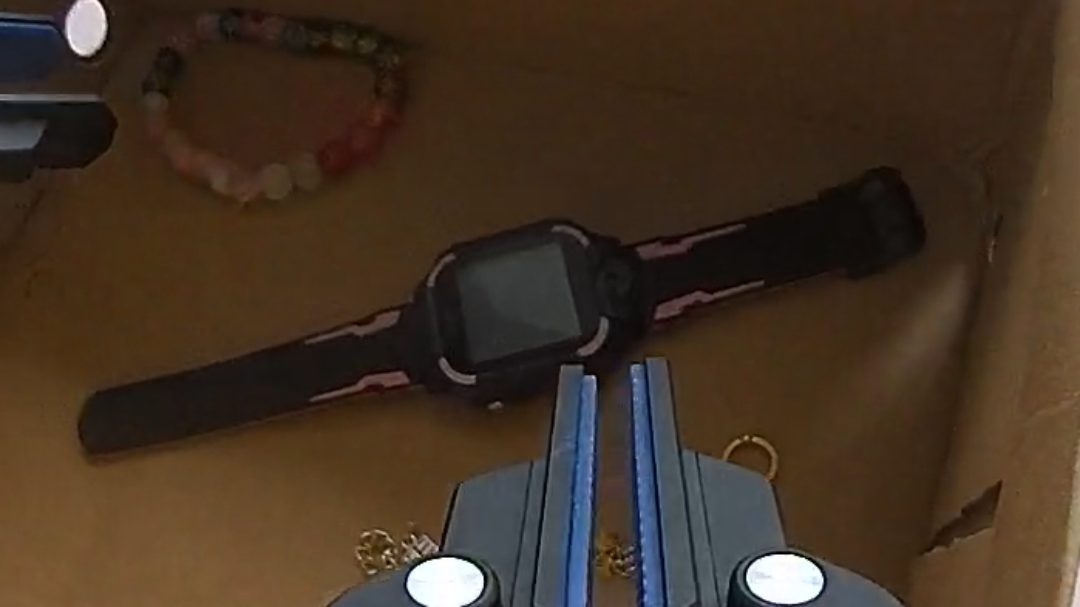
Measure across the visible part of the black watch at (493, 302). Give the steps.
Physical size: about 3.9 cm
Edges: (476, 239), (520, 397)
Size in the image = sqrt((520 - 476)^2 + (397 - 239)^2) = 164 px
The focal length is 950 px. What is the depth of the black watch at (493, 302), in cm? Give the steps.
Depth = focal length * physical size / size in the image = 950 * 3.9 / 164 = 22.6 cm
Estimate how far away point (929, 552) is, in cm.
17.7
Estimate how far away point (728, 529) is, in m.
0.09
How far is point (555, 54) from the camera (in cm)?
25.8
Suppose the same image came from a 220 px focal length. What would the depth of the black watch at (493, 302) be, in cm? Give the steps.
Depth = focal length * physical size / size in the image = 220 * 3.9 / 164 = 5.2 cm
